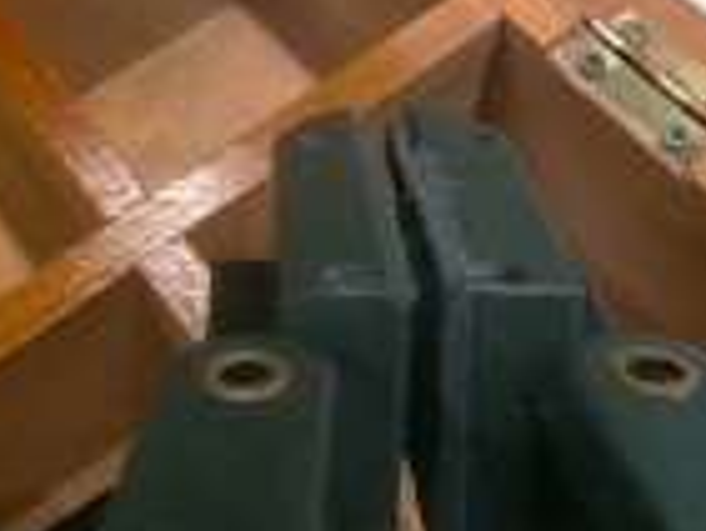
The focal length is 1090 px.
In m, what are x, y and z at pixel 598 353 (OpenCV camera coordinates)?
(0.016, 0.006, 0.074)

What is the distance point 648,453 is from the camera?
6.5 cm

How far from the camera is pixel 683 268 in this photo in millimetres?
153

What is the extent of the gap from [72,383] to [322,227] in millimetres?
76

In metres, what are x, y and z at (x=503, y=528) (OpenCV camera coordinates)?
(0.010, 0.018, 0.079)

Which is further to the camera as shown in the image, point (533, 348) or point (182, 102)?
point (182, 102)

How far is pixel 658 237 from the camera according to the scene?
15.4 cm

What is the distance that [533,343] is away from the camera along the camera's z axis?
0.250 ft

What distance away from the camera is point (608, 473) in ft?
0.215

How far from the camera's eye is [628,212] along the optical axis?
15.6cm

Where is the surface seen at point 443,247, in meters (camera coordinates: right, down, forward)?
(0.007, -0.001, 0.081)

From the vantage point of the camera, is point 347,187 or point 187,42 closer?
point 347,187

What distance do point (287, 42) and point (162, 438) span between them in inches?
6.08

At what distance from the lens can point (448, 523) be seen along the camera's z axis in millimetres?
80

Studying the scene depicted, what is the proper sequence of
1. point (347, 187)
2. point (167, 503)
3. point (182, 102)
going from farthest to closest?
1. point (182, 102)
2. point (347, 187)
3. point (167, 503)

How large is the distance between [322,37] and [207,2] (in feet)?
0.080

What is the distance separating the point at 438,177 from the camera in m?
0.090

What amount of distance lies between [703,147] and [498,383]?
0.258 feet

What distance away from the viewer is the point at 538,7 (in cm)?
15.2

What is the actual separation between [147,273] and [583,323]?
72mm

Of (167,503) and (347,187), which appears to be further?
(347,187)

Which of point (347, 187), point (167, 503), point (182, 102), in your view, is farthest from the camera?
point (182, 102)

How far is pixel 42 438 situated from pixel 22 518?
21 mm
